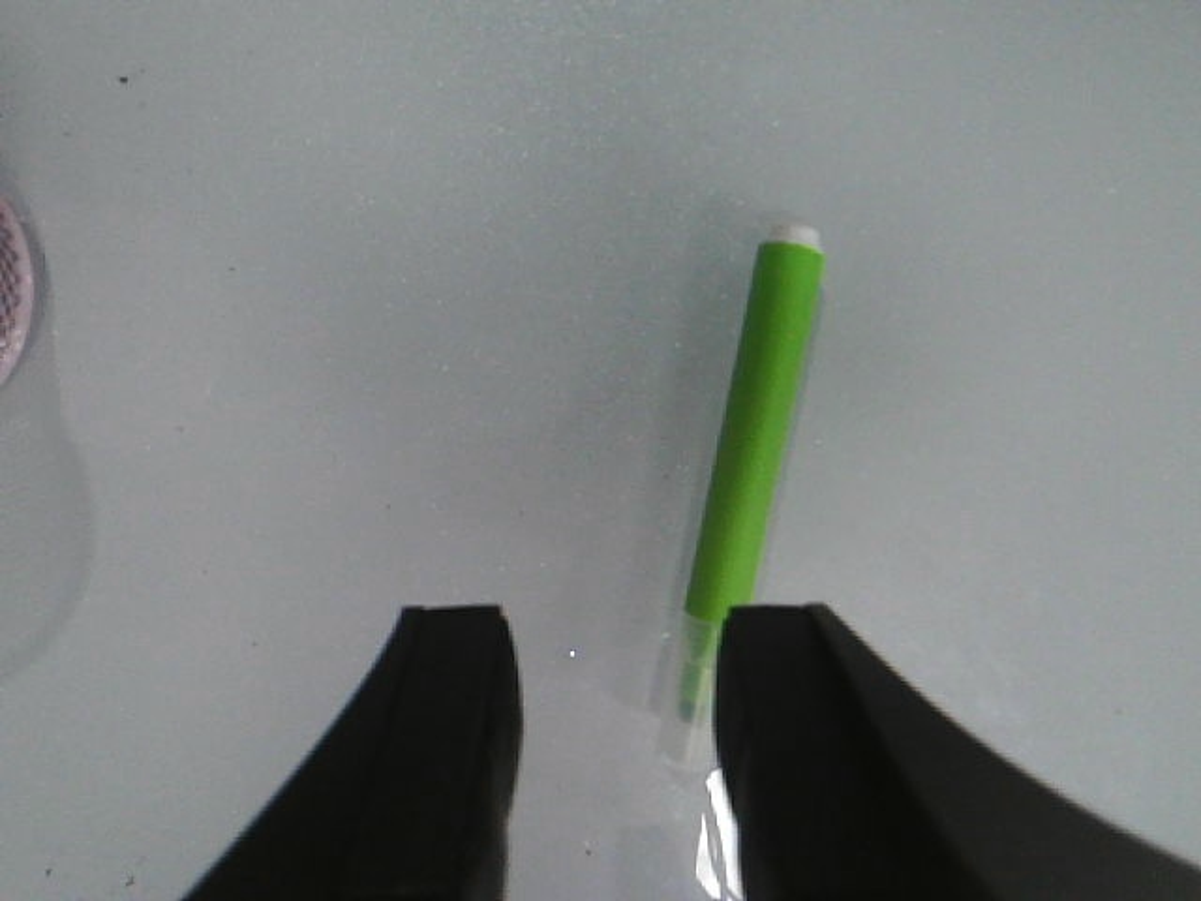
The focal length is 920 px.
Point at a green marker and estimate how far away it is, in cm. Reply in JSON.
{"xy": [781, 308], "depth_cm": 21.7}
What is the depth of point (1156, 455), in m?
0.22
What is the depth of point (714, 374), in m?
0.23
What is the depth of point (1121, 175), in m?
0.22
